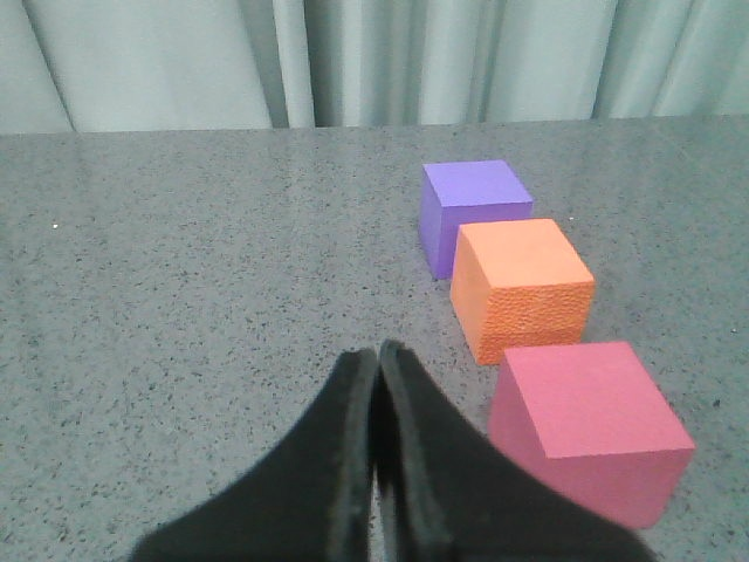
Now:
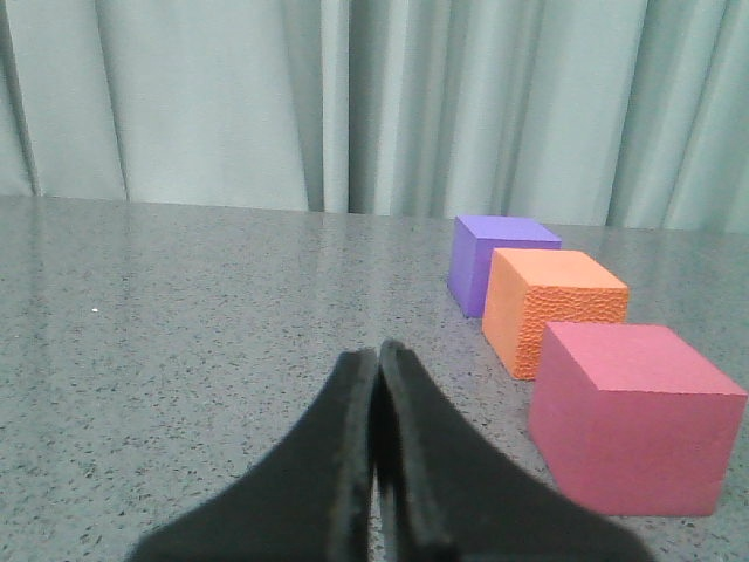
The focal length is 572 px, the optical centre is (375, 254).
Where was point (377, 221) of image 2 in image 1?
[346, 138]
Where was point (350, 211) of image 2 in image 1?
[317, 124]
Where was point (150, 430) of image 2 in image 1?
[119, 474]
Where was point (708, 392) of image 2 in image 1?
[656, 450]
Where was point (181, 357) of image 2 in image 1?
[145, 370]
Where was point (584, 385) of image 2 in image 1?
[535, 442]
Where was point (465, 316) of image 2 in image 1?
[434, 279]
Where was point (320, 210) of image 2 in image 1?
[283, 125]
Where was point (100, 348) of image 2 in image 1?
[61, 364]
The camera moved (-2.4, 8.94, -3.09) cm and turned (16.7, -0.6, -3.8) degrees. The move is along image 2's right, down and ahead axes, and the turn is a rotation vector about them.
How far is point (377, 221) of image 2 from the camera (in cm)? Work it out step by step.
In image 1: (346, 138)
Lens distortion: small
Without the rotation = (346, 138) rotated by (-16.7, 0.6, 3.8) degrees = (355, 305)
Disparity in y = 305 − 221 = 84 px
Pixels from centre = 305 − 254 = 51 px
Depth = (focal length × move down − pixels from centre × move ahead) ÷ disparity = (572 × 8.94 − 51 × (-3.09)) ÷ 84 = (5113.68 − (-157.59)) ÷ 84 = 5271.27 ÷ 84 = 62.8 cm
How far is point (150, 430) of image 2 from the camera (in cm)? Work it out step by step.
In image 1: (119, 474)
Lens distortion: small
Without the rotation = (119, 474) rotated by (-16.7, 0.6, 3.8) degrees = (60, 672)
Disparity in y = 672 − 430 = 242 px
Pixels from centre = 672 − 254 = 418 px
Depth = (focal length × move down − pixels from centre × move ahead) ÷ disparity = (572 × 8.94 − 418 × (-3.09)) ÷ 242 = (5113.68 − (-1291.62)) ÷ 242 = 6405.3 ÷ 242 = 26.5 cm
